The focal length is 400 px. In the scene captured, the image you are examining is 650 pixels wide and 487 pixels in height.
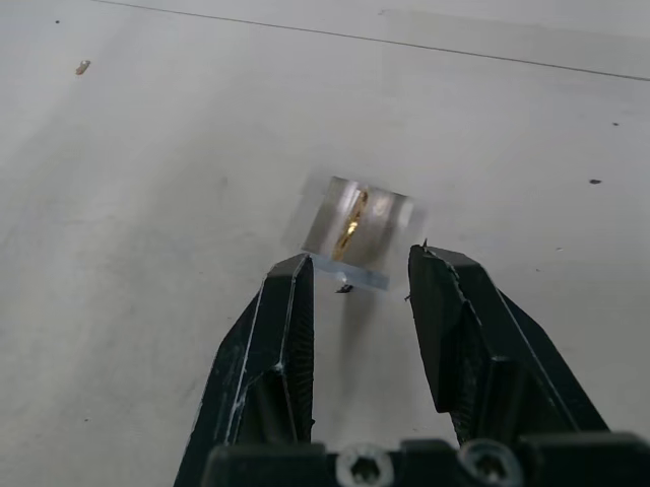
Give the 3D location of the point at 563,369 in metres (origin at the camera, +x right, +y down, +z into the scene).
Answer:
(0.037, 0.019, 0.060)

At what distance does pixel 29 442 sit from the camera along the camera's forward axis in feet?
0.37

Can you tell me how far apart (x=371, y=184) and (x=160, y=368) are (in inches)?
3.63

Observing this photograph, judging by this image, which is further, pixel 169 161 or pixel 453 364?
pixel 169 161

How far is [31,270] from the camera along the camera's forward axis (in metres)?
0.14

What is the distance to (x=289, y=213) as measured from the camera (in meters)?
0.14

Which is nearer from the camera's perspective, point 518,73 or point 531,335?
point 531,335

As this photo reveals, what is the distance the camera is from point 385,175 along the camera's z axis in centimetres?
14.4

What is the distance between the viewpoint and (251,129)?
0.515 ft

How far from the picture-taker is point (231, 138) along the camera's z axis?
15.6cm

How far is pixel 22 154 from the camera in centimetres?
15.6

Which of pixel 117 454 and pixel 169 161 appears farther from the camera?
pixel 169 161

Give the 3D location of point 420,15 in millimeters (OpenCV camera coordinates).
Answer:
(46, -104, 179)

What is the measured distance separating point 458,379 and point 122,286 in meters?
0.11

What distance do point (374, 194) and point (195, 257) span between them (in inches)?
2.51

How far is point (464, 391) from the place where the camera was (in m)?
0.07

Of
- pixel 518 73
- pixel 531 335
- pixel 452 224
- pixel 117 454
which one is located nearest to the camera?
pixel 531 335

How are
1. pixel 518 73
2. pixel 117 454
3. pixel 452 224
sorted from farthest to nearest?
pixel 518 73
pixel 452 224
pixel 117 454

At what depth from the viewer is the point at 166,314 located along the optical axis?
5.03 inches

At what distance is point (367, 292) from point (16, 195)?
0.14 m

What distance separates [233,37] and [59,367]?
14.9 cm

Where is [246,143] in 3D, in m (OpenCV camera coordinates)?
(-0.029, -0.039, 0.154)
